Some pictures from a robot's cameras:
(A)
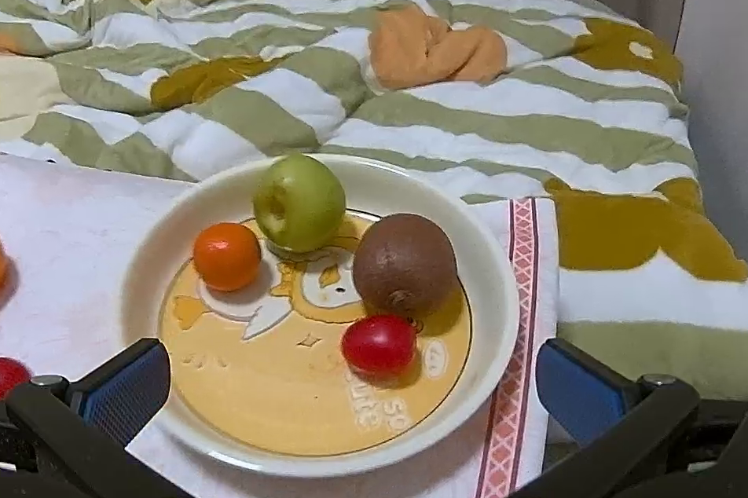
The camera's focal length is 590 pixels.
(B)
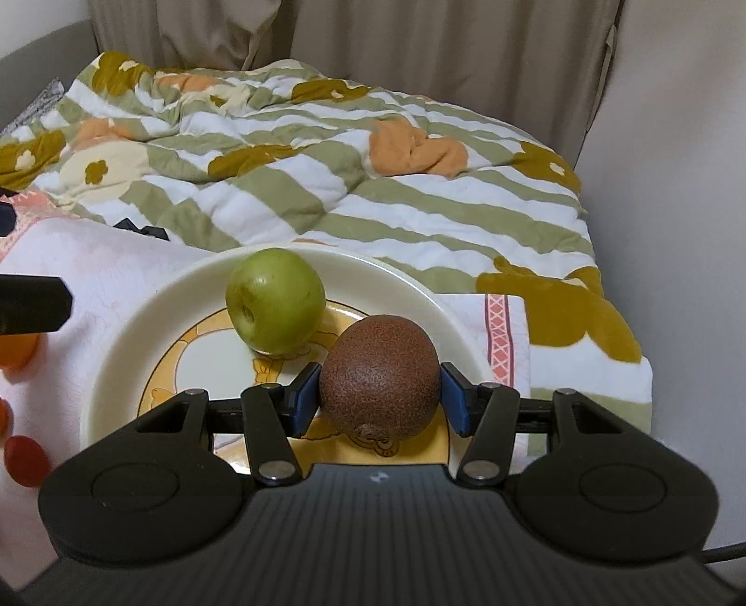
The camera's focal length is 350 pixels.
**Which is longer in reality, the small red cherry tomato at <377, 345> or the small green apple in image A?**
the small green apple

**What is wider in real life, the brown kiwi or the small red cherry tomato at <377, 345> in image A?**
the brown kiwi

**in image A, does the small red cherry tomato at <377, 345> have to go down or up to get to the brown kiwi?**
up

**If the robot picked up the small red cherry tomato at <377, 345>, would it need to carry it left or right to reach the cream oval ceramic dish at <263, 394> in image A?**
left

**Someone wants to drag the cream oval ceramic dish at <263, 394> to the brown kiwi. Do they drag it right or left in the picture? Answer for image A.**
right

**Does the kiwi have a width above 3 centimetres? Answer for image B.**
yes

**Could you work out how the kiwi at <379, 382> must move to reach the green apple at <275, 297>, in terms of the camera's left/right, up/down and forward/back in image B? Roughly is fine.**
left 5 centimetres; up 3 centimetres; forward 3 centimetres

